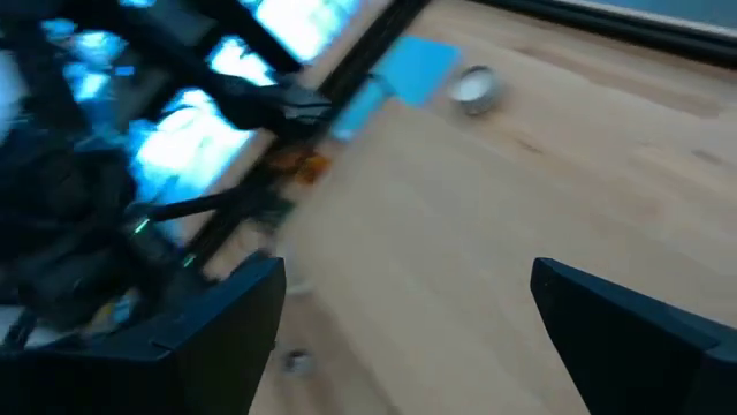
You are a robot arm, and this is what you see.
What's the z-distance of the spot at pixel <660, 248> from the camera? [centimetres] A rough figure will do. 22cm.
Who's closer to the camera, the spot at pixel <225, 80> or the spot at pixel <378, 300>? The spot at pixel <378, 300>.
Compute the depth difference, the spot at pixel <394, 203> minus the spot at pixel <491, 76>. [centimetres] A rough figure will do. -16cm.
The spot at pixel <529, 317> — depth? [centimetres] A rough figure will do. 24cm.
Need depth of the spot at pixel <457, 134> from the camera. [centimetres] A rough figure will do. 33cm.
